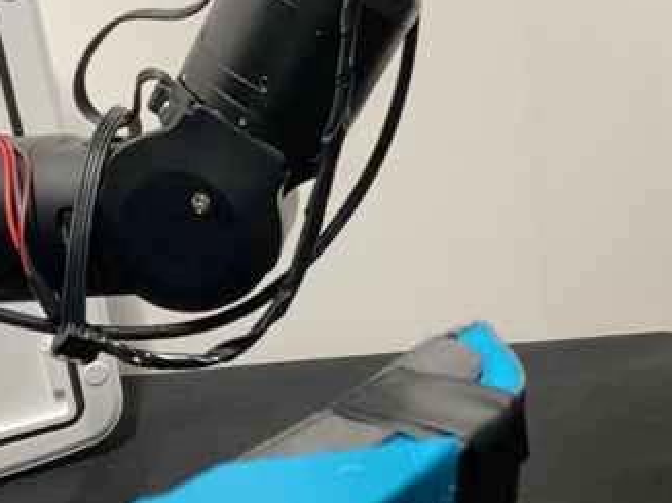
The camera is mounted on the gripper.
how far is it the spot at pixel (523, 196) to the spot at pixel (599, 430)
Answer in cm. Digits only.
21.6
How far back from the lens is the spot at pixel (599, 430), in cm? Digits only.
59.5
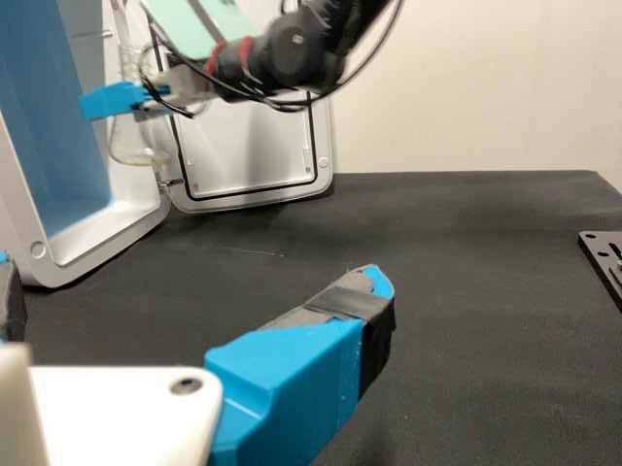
how far is it the spot at pixel (77, 78) to the spot at pixel (158, 238)
Answer in cm. Digits only.
25.8
How far back from the lens is the spot at pixel (158, 238), in cm? Digits only.
62.9
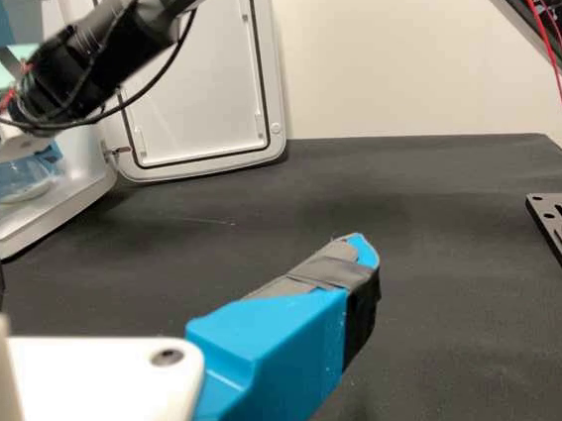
how far is it the spot at pixel (287, 29) to the spot at pixel (394, 394)
Answer in cm. Digits only.
65.8
How far back from the lens is the spot at pixel (394, 394), in cm? Digits only.
28.4
